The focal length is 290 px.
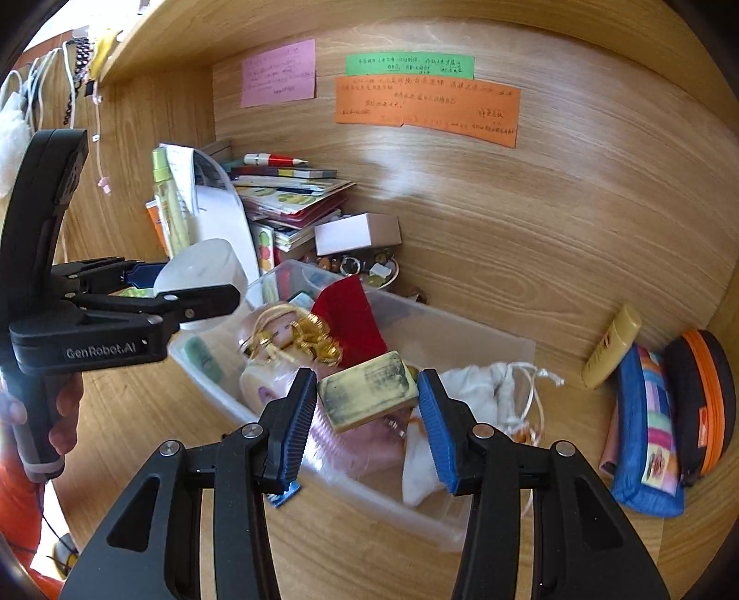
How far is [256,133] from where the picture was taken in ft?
1.16

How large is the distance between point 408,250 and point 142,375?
0.35m

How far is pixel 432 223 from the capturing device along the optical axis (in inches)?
12.11

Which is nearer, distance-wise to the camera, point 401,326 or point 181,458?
point 181,458

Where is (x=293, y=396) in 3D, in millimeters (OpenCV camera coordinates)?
(-25, 32, 97)

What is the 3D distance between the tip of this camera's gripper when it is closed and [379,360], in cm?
1.6

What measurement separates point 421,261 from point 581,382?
0.813 feet

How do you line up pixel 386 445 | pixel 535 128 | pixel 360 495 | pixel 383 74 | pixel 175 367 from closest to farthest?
pixel 360 495
pixel 386 445
pixel 535 128
pixel 383 74
pixel 175 367

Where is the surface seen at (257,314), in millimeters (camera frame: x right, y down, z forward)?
(-82, 5, 208)

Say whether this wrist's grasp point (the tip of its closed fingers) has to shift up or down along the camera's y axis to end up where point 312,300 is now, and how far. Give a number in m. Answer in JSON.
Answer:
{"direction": "up", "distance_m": 0.043}

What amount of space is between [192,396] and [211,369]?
0.06m

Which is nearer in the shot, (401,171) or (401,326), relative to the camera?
(401,326)

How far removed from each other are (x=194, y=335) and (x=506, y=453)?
0.23m

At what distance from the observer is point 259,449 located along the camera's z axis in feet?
0.23

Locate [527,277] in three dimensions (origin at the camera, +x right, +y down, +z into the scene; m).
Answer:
(0.179, -0.033, 0.278)

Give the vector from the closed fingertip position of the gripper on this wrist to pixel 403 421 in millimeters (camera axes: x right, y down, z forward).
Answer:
(27, 47, 68)

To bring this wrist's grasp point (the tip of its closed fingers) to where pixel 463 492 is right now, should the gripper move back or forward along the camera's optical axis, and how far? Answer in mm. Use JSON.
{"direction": "back", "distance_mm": 66}

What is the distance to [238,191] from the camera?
0.30m

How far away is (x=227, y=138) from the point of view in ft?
1.24

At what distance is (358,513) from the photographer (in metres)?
0.17

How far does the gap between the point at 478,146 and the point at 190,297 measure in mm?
275

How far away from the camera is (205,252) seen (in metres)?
0.17

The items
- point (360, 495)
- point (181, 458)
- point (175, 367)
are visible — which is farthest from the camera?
point (175, 367)

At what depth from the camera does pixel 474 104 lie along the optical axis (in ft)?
0.69

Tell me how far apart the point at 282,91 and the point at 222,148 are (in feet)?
0.49

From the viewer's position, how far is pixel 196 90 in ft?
1.01

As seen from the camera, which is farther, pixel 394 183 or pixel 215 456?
pixel 394 183
